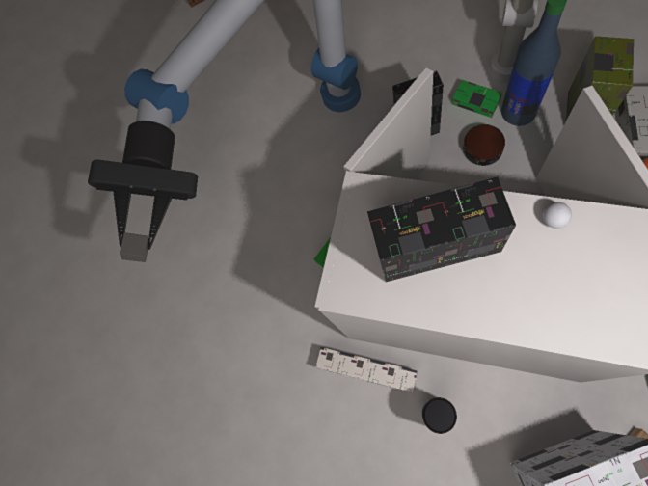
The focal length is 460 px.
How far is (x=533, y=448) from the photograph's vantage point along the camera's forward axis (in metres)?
0.77

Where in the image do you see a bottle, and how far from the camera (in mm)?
[533, 67], 806 mm

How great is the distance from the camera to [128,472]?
898 millimetres

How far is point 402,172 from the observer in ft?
2.88

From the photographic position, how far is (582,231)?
1.918 feet

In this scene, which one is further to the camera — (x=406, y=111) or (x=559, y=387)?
(x=559, y=387)

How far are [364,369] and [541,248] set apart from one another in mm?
392

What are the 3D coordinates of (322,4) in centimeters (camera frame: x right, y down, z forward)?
(-0.1, -43.0, 83.4)

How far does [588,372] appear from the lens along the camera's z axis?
64.9 centimetres

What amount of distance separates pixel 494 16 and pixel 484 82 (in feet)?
0.63

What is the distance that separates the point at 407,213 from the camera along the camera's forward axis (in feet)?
1.75

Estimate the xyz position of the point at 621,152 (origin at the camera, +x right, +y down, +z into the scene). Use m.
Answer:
(0.420, -0.128, 0.617)

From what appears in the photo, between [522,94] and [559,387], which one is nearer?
[559,387]

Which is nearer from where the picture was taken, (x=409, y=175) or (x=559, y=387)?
(x=559, y=387)

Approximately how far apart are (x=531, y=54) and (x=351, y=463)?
2.624ft

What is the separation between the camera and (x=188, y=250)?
40.50 inches

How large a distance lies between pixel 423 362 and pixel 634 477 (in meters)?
0.38

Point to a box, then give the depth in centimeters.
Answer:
[605, 71], 79.6 centimeters

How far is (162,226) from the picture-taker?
1.06 m
